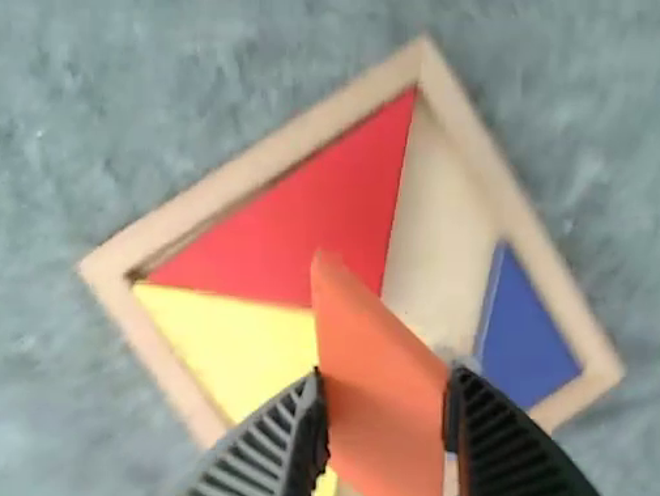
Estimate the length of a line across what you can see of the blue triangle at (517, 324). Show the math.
Physical size ≈ 2.2 cm
Opposite edges: (476, 347), (544, 309)
Apparent size = √((544 - 476)² + (347 - 309)²) = 78 px
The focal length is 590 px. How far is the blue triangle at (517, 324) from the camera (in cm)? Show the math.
Depth = focal length × physical size / apparent size = 590 × 2.2 / 78 = 16.6 cm
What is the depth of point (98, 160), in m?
0.151
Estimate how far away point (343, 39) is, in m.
0.147
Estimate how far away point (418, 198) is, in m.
0.154
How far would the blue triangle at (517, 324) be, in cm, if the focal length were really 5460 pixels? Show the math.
Depth = focal length × physical size / apparent size = 5460 × 2.2 / 78 = 154.0 cm
